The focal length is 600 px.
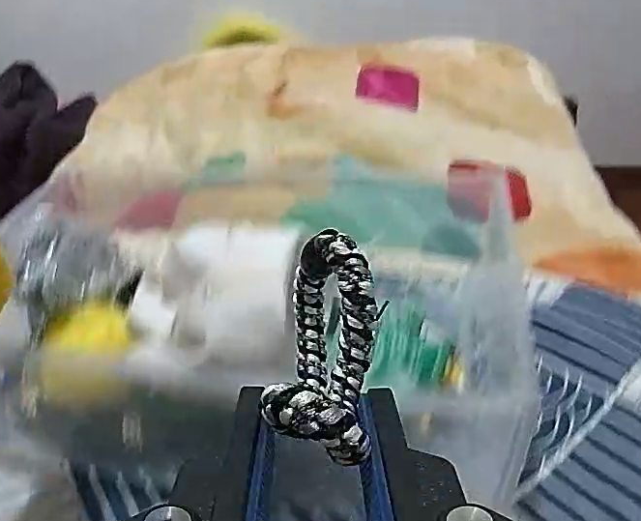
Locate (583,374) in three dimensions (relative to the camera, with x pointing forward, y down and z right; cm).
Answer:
(25.7, 5.3, 12.3)

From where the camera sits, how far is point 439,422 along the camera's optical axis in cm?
17.0

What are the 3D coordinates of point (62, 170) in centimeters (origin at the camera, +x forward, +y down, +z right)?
(73.7, -12.0, -34.2)

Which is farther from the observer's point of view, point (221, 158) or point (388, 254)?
point (221, 158)

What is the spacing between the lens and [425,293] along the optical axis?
0.33 m

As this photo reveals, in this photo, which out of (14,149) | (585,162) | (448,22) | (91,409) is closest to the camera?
(91,409)

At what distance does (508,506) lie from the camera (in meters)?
0.19

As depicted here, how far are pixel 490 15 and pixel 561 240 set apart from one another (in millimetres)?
1163

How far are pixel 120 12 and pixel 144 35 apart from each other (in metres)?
0.10

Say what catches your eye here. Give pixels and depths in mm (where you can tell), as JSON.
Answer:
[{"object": "box", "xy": [501, 339]}, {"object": "yellow ball", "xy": [90, 334], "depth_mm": 234}]

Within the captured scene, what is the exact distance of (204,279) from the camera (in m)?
0.20

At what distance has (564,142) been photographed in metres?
0.71

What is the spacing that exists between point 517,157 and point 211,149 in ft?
1.19

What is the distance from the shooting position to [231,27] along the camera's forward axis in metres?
1.49

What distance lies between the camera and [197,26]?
4.996 feet

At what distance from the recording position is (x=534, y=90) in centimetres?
78.3

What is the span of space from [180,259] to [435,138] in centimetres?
50.6

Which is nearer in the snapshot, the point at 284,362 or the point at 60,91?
the point at 284,362
